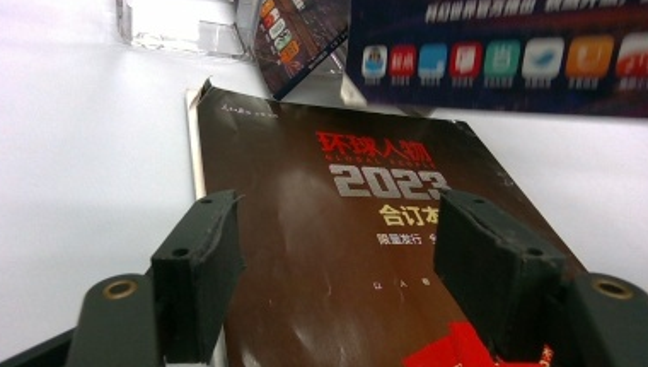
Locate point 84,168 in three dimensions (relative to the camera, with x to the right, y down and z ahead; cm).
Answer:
(-9.8, -0.6, 14.6)

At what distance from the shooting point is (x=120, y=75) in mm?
195

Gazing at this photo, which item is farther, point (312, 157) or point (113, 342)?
point (312, 157)

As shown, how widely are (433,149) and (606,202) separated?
0.527 ft

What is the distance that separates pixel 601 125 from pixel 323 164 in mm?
408

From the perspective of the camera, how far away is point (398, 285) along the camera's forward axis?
0.516 feet

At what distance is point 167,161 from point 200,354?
0.116m

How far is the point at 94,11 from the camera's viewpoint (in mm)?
234

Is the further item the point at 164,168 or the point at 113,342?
the point at 164,168

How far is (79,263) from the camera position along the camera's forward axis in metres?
0.119

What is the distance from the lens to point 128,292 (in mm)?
61

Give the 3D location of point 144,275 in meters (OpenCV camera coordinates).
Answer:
(-0.033, 0.017, 0.066)

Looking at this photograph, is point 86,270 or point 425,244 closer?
point 86,270

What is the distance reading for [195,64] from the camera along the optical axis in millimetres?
230

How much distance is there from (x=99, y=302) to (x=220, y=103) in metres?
0.157

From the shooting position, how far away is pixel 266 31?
25.3 cm

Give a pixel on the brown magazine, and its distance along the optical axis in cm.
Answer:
[357, 267], 15.6 cm

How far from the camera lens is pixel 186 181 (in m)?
0.161
